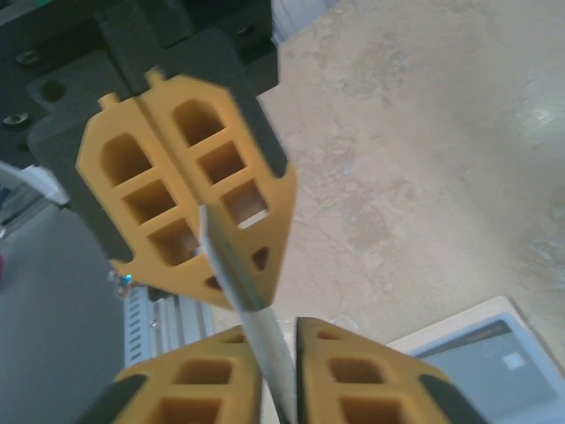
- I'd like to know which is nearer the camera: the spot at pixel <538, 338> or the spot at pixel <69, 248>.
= spot at pixel <538, 338>
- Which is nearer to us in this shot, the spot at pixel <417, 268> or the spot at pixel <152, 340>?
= spot at pixel <417, 268>
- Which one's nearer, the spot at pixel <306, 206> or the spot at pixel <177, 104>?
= spot at pixel <177, 104>
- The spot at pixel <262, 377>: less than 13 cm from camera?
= Yes
